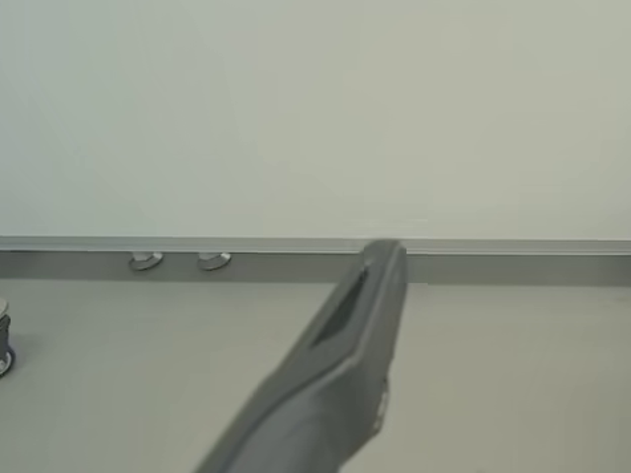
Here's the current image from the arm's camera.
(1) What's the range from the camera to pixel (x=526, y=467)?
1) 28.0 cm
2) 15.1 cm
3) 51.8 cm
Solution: 3)
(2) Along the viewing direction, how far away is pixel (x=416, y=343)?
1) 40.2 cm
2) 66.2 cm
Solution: 2)
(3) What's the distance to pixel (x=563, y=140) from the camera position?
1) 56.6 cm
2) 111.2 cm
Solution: 1)
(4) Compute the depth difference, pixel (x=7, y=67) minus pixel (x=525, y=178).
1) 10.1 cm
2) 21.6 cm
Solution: 1)
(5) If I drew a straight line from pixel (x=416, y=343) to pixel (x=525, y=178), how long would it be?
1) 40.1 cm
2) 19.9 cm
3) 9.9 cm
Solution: 2)
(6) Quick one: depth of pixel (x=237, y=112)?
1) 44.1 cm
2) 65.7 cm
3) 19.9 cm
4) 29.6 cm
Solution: 2)
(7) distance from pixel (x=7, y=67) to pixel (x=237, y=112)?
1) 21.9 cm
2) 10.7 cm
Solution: 1)
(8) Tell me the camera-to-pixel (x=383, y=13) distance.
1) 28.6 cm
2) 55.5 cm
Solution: 2)
